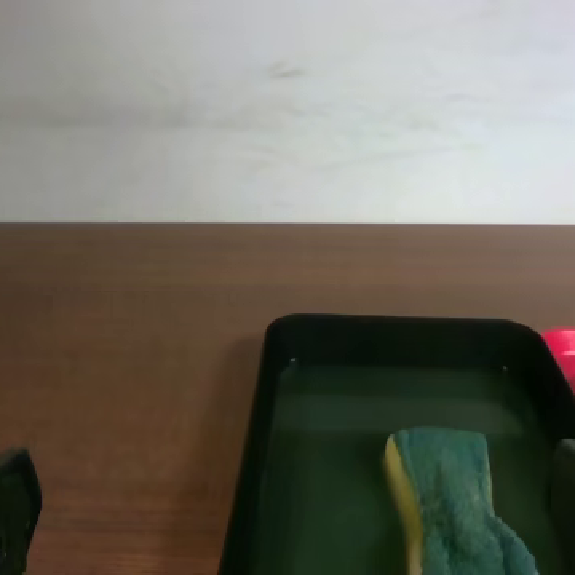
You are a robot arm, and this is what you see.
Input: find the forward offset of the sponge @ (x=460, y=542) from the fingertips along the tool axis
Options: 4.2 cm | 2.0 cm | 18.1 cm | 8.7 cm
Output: 8.7 cm
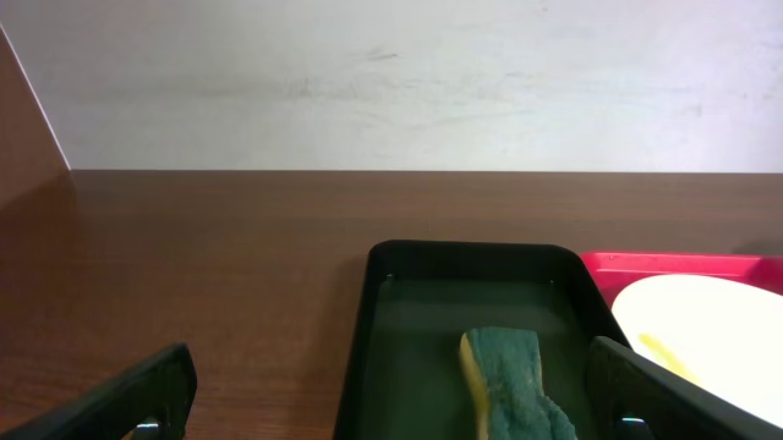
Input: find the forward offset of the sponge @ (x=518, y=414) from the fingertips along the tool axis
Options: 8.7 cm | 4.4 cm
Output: 8.7 cm
